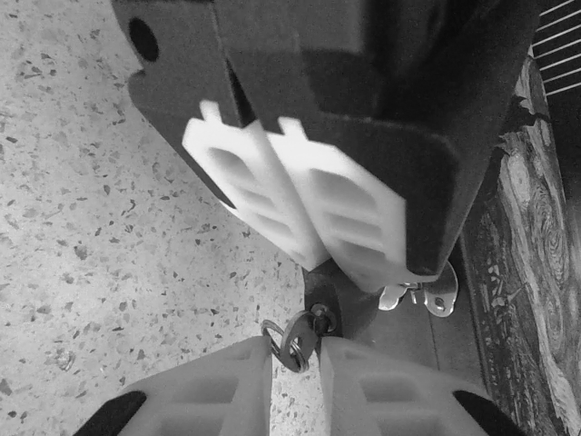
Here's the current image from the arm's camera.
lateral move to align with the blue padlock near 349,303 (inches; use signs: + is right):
+0.5
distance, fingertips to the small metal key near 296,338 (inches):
0.3
